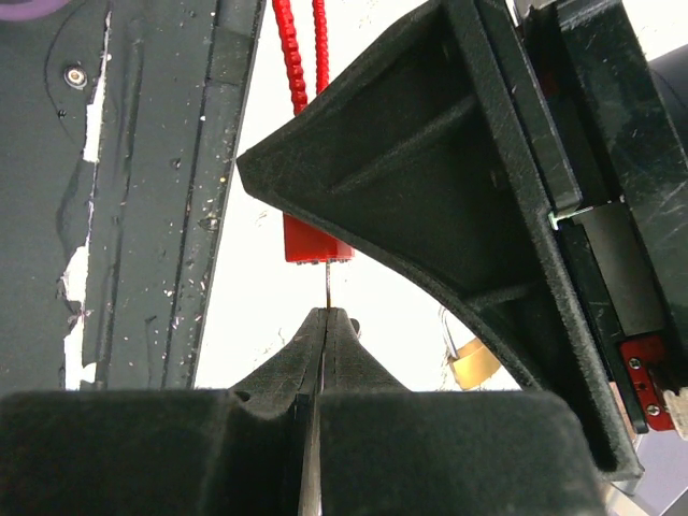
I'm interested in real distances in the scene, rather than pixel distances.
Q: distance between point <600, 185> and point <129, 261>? ~300 millimeters
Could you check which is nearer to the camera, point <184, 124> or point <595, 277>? point <595, 277>
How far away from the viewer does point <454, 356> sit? ~451 millimeters
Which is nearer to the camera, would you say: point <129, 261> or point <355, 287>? point <129, 261>
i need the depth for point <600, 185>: ~88 millimeters
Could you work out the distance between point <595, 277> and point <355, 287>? ~294 millimeters
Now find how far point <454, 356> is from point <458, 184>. ~384 millimeters
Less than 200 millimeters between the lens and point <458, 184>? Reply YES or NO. YES
